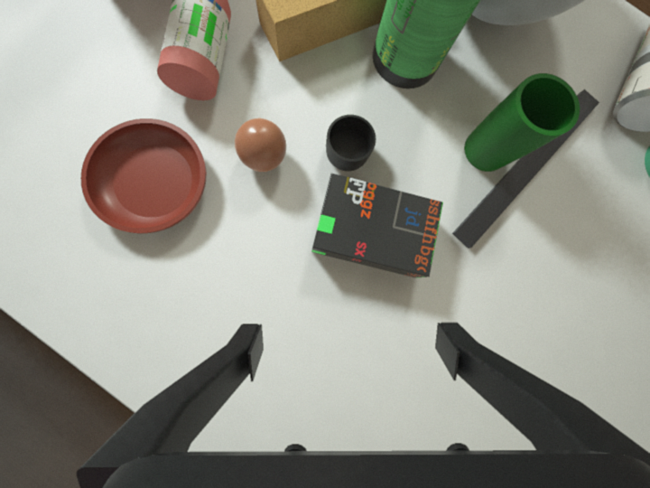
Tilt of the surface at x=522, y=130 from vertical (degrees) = 0 degrees
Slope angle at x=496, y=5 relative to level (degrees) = 69 degrees
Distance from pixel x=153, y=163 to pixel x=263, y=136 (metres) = 0.109 meters
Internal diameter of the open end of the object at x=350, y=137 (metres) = 0.038 meters
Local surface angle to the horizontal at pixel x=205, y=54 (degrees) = 47 degrees
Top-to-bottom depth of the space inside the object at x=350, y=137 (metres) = 0.021 meters
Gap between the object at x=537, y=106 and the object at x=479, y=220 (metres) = 0.007 meters
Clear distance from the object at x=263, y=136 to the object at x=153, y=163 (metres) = 0.028 meters
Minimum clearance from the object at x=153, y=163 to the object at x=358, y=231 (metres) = 0.100 meters
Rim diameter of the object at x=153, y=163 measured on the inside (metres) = 0.090 meters
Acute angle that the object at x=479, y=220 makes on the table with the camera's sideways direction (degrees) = 46 degrees
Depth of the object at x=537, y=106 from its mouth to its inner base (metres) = 0.066 meters
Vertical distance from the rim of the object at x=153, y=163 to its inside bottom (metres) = 0.015 meters
